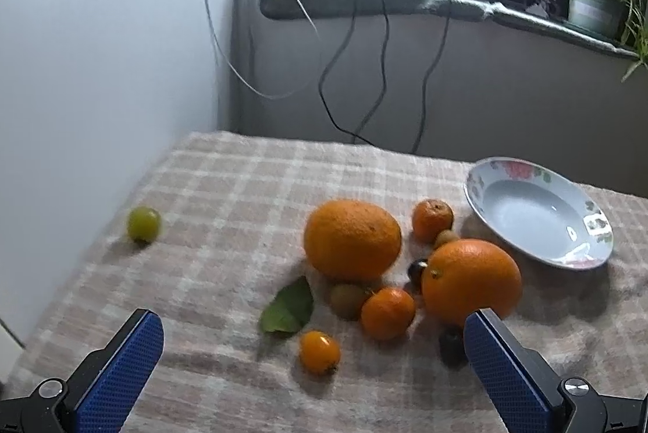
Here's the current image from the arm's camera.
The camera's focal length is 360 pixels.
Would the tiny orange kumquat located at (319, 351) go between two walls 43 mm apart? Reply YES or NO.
YES.

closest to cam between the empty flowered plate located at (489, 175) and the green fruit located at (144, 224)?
The green fruit.

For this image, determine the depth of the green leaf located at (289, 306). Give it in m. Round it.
0.25 m.

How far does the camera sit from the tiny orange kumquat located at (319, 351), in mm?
207 mm.

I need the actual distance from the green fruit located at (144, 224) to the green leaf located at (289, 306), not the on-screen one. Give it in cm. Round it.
15 cm.

